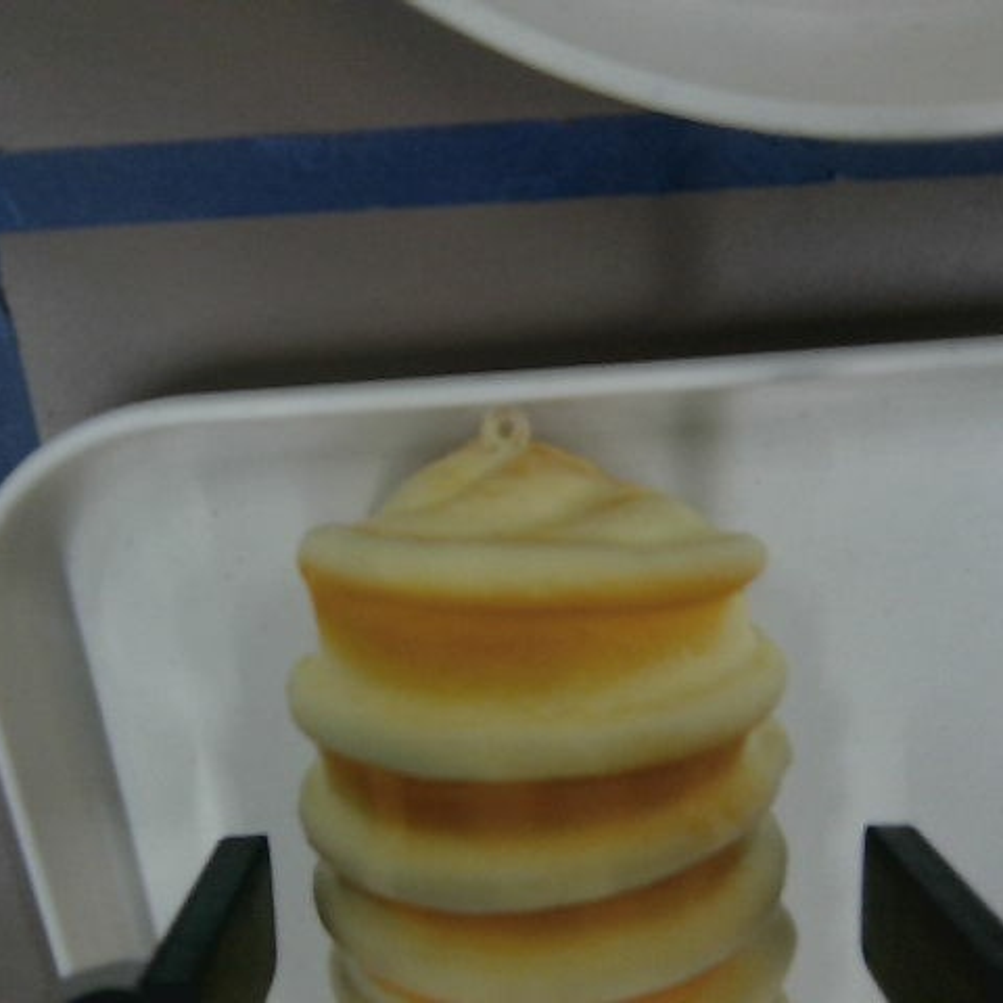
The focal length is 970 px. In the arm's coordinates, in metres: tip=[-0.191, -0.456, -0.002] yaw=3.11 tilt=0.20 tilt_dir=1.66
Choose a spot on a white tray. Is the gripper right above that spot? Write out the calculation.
White tray: pixel (947, 496)
Going straight down, the gripper lands at: (561, 849)
Offset right in the picture: about 0.056 m
Offset up in the picture: about 0.062 m
Picture right, in the arm's axes = (cos(yaw), sin(yaw)) = (cos(3.11), sin(3.11)) = (-1.000, 0.032)
Picture up, in the arm's axes = (-sin(yaw), cos(yaw)) = (-0.032, -1.000)
Move = offset right * picture right + offset up * picture up = 0.056 * (-1.000, 0.032) + 0.062 * (-0.032, -1.000) = (-0.058, -0.060) m
Goal = tip + move = (-0.191, -0.456) + (-0.058, -0.060) = (-0.249, -0.516) m
Length of the move = sqrt((-0.058)^2 + (-0.060)^2) = 0.083 m
Lined up (within 0.02 m)? 0.083 >= 0.02, so no
